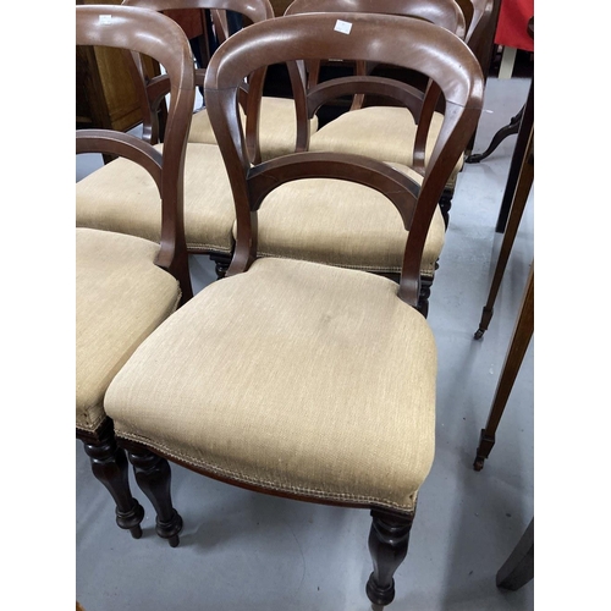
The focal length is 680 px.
How wide is the seat trim braid seen at [269, 484] from the gripper's point of view, in centimeters? Just the number.
1.4

Does the cream fabric seat cushion seen at [291, 384] measure less than 20 centimetres from side to side?
no

From this vantage point, how far off is the cream fabric seat cushion seen at [291, 384], in centimeters? Just the number.
93.9

